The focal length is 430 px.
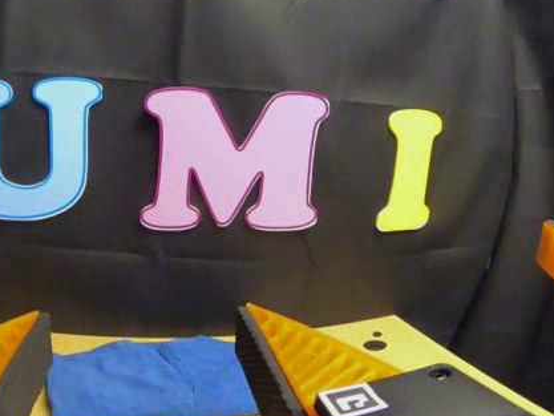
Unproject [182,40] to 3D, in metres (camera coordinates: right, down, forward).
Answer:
(-0.166, -0.355, 0.725)

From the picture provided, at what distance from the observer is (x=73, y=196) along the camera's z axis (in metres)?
0.736

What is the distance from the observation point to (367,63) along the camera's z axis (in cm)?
83.0

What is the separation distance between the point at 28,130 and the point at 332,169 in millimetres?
608

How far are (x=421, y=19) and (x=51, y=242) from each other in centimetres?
98.0

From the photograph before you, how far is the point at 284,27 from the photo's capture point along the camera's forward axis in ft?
2.525

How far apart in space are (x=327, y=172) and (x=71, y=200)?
51.4cm

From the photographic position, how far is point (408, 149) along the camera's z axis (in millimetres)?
925

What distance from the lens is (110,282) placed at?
32.49 inches

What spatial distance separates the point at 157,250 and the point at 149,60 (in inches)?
16.80

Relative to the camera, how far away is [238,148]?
2.626 ft

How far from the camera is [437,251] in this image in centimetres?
105.3

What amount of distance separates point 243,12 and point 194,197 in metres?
0.421

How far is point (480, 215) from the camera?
107.1 centimetres

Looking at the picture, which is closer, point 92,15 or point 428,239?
point 92,15

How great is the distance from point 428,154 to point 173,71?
2.004 ft

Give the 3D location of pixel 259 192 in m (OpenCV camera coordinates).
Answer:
(-0.034, -0.035, 0.838)

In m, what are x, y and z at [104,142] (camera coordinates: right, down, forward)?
(-0.319, -0.135, 0.732)

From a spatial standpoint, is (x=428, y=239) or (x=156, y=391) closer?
(x=156, y=391)

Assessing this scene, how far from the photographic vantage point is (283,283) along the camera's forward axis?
0.929 metres

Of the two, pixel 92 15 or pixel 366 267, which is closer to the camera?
pixel 92 15
